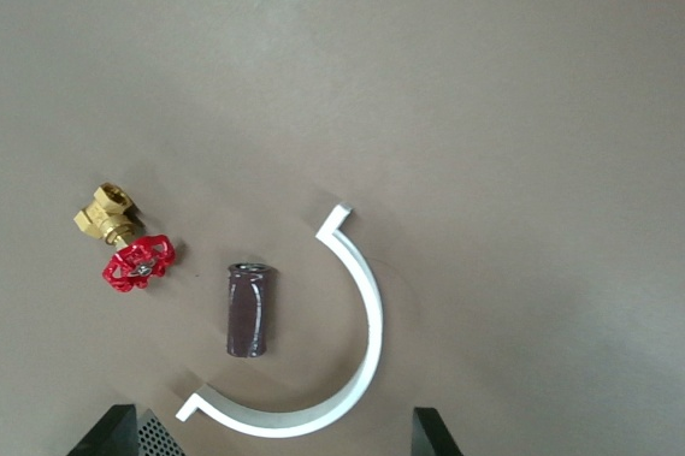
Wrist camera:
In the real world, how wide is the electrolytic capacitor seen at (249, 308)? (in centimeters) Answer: 2.7 cm wide.
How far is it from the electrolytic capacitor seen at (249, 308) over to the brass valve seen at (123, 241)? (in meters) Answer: About 0.101 m apart.
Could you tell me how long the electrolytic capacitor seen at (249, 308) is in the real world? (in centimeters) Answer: Probably 6.5 cm.
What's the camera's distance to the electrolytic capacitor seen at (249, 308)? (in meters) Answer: 0.317 m.
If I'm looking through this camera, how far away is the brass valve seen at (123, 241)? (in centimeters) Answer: Somewhere near 32.5 cm.
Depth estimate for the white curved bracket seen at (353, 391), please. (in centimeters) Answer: I'd estimate 31.4 cm.
